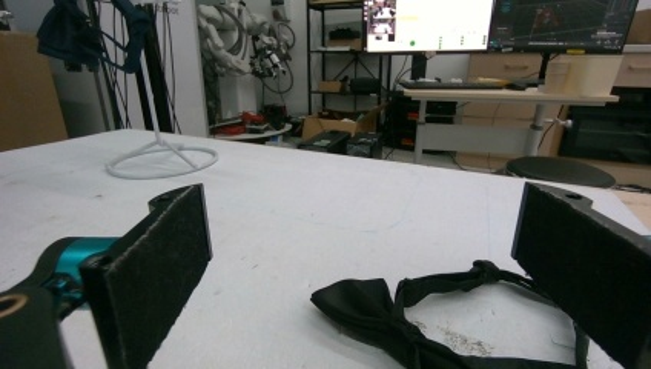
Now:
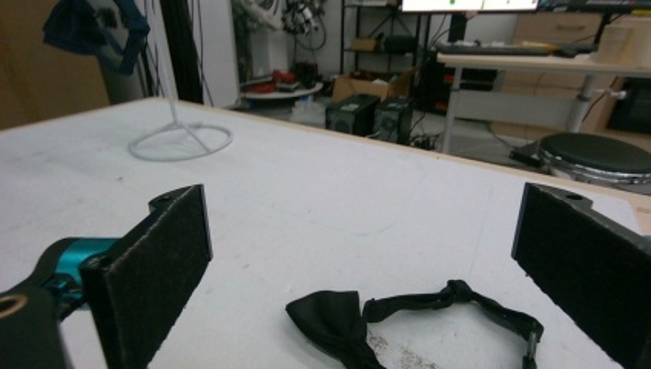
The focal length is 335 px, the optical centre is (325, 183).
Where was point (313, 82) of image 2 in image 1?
[283, 123]
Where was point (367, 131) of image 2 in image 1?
hidden
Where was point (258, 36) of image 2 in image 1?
[227, 80]
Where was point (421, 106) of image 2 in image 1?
[388, 143]
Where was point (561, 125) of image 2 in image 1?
[519, 152]
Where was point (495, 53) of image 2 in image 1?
[455, 87]
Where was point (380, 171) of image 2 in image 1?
[375, 178]
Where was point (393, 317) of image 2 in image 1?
[425, 301]
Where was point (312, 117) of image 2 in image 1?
hidden
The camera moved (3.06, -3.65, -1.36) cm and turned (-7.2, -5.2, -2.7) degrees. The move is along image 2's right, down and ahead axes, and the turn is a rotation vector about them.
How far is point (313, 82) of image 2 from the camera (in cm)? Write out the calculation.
Same point in image 1: (283, 123)
Lens distortion: small
With the camera's turn undone = (283, 123) rotated by (7.2, 5.2, 2.7) degrees = (317, 78)
Parallax in x = 317 - 313 = 4 px, too small to triangulate
Depth: about 321.8 cm
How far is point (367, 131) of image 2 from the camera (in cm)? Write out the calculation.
Same point in image 1: hidden, so can't triangulate
Depth: about 180.3 cm
